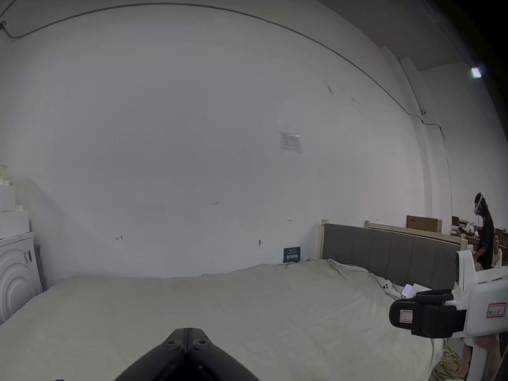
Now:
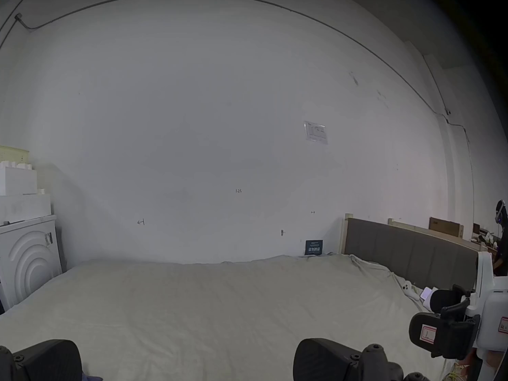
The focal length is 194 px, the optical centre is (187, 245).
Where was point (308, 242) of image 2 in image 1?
[286, 250]
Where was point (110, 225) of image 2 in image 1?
[89, 242]
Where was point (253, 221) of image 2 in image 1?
[231, 233]
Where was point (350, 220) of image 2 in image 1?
[326, 225]
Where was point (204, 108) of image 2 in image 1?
[180, 122]
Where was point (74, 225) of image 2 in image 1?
[53, 242]
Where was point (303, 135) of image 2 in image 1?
[277, 145]
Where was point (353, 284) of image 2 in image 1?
[332, 288]
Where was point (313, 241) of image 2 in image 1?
[291, 248]
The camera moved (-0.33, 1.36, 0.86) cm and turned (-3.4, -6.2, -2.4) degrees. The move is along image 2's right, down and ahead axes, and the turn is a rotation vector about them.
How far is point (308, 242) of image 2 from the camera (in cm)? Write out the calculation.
In image 1: (286, 250)
Lens distortion: too large to triangulate
Estimated depth ≈ 129.6 cm
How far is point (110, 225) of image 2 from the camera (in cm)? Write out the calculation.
In image 1: (89, 242)
Lens distortion: too large to triangulate
Estimated depth ≈ 123.6 cm
